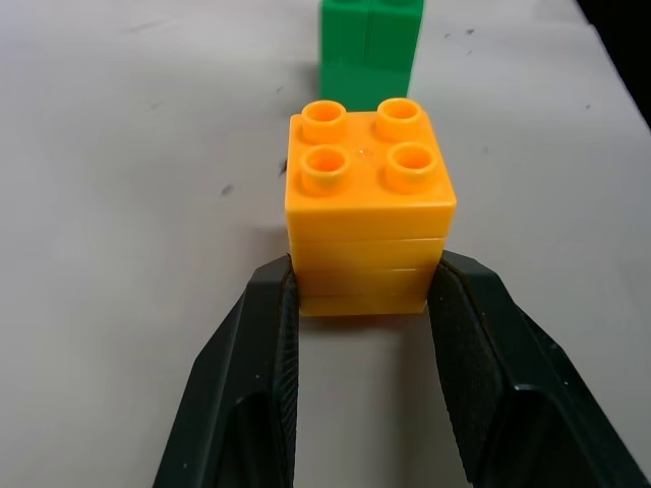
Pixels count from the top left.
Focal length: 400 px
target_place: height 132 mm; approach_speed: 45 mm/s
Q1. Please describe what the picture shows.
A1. Two black gripper fingers hold an orange toy brick with studs on top above a pale surface, with a green brick behind it.

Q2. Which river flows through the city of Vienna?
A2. The Danube

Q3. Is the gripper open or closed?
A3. Closed on an object

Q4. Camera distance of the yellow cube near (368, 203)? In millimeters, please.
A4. About 77 mm.

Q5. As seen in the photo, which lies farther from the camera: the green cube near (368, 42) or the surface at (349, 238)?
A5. The green cube near (368, 42).

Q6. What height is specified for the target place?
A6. 132 mm

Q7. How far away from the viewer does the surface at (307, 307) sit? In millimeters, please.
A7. About 93 mm.

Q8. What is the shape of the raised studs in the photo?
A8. Round and hollow, like short tubes

